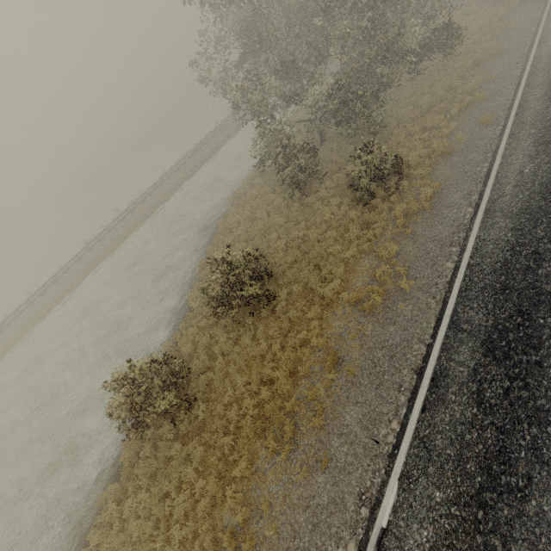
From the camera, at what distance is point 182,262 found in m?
19.5

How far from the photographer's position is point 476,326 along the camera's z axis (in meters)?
8.12

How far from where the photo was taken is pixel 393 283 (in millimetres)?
10516

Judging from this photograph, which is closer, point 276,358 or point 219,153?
point 276,358

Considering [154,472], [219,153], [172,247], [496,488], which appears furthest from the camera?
[219,153]

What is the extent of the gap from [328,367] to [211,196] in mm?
20310

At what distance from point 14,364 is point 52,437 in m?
11.5

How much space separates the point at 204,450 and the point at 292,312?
6003 mm

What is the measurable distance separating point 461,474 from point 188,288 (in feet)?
48.7

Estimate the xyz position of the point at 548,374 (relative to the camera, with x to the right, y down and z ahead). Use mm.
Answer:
(6635, 2414, 6688)

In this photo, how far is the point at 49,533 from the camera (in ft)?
35.1

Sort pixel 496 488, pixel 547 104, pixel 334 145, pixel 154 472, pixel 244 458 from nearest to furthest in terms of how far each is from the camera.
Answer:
1. pixel 496 488
2. pixel 244 458
3. pixel 154 472
4. pixel 547 104
5. pixel 334 145

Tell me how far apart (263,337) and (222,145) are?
28.8 m

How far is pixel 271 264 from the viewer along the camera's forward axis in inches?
564

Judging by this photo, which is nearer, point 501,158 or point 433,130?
point 501,158

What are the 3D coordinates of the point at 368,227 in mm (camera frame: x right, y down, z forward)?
(4503, -2303, 13281)

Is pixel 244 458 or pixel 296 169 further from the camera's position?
pixel 296 169

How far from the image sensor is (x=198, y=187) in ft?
92.3

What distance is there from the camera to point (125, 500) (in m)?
9.72

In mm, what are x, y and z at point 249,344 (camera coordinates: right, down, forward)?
(-1095, 2891, 11492)

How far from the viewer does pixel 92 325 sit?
19719 millimetres

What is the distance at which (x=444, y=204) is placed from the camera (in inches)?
468

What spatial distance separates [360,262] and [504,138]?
8.89 m
